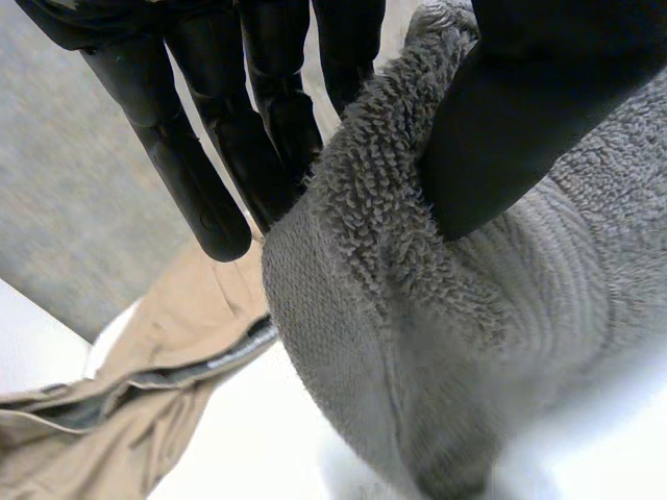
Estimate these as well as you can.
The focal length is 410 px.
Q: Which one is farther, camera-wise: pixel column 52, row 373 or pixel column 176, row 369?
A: Pixel column 52, row 373.
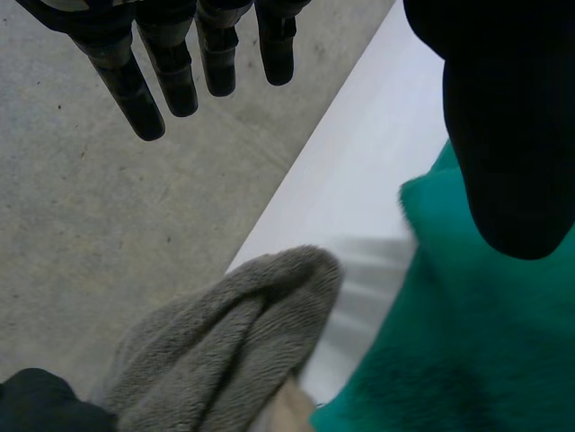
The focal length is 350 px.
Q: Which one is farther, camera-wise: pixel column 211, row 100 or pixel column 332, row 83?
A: Pixel column 332, row 83.
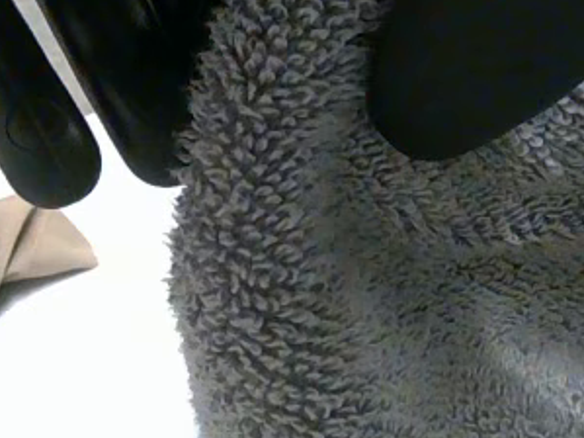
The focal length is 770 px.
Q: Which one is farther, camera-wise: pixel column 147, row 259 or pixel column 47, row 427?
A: Pixel column 147, row 259.
